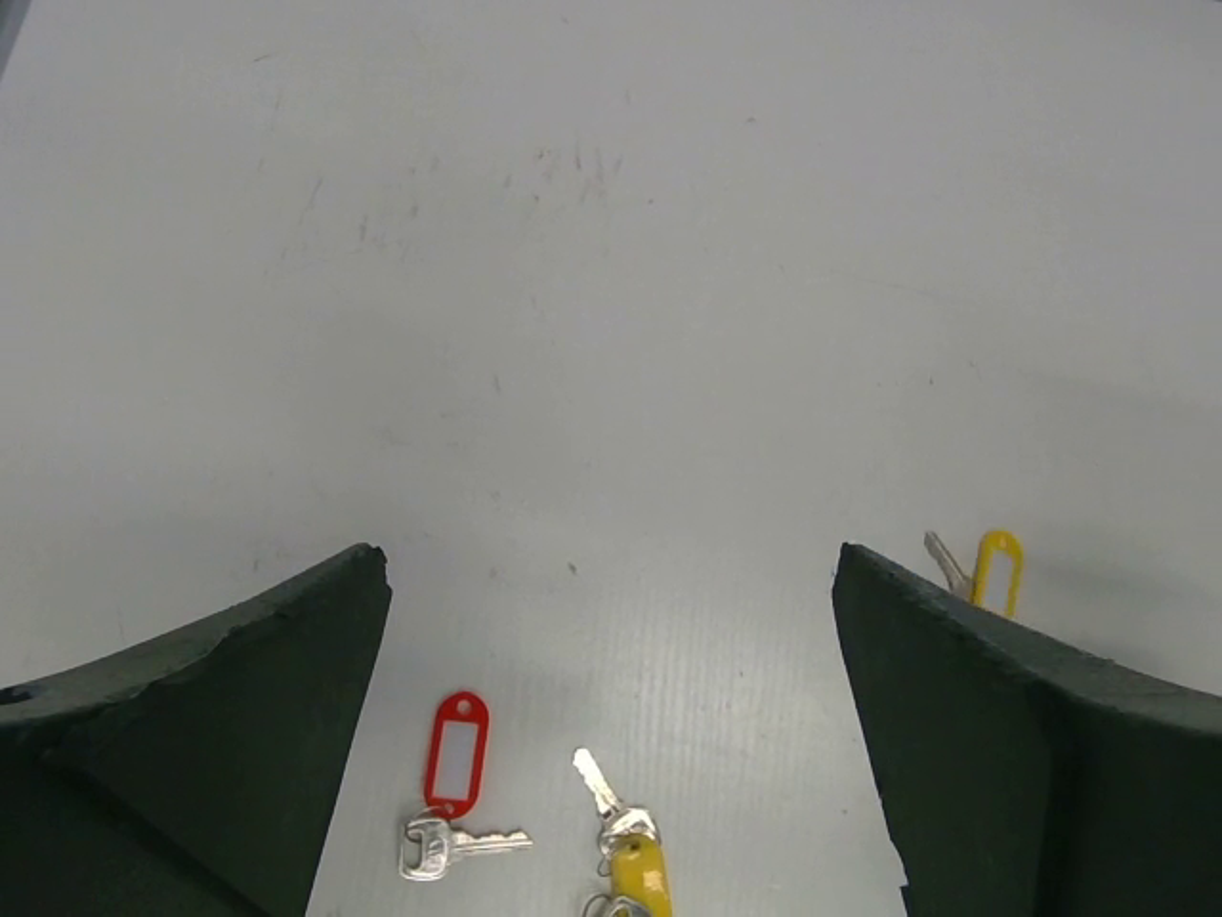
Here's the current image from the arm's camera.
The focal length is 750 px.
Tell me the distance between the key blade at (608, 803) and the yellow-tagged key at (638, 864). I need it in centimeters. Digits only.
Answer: 2.7
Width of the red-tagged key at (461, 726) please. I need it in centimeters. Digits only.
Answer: 2.3
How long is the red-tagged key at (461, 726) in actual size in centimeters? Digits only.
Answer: 5.0
